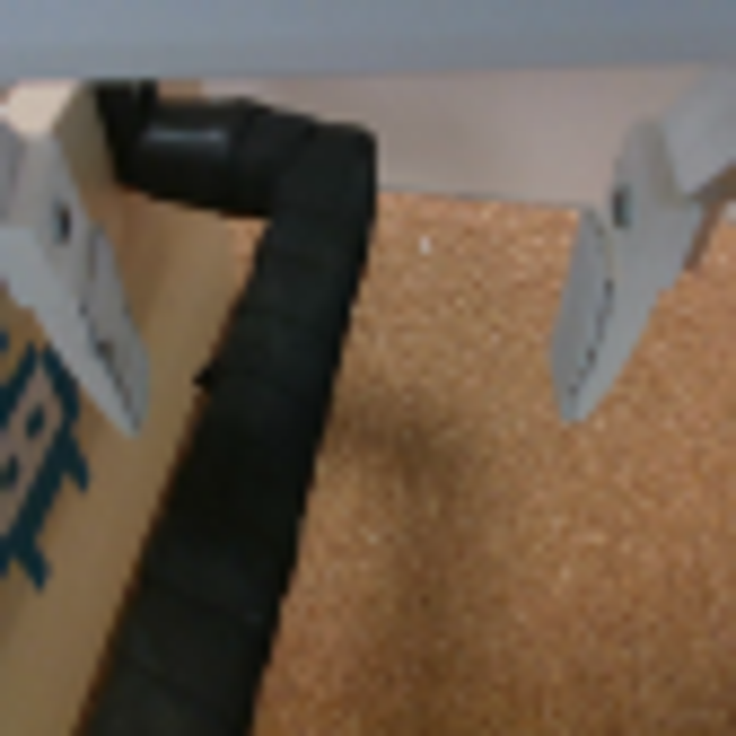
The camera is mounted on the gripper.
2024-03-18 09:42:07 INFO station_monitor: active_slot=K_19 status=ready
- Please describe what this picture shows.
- Two pale gripper fingers are positioned on either side of a view containing a bent black bar with a wrapped appearance, next to a light wooden piece with a dark blue-green design, above a speckled brown surface.
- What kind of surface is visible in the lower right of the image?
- It is a speckled brown surface that resembles cork.
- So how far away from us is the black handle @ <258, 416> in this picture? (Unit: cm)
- The black handle @ <258, 416> sits about 20.0 centimetres away.
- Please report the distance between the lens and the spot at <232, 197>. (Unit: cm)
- About 25.9 centimetres from the camera.
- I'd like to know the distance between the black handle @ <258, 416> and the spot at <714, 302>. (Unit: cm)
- Looks like 30.2 centimetres.
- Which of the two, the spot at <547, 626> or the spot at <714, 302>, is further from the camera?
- The spot at <714, 302>.
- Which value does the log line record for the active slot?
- The log line records the active slot as K_19.
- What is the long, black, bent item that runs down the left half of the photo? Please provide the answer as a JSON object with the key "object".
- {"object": "a black bar or handle that appears to be wrapped in tape"}
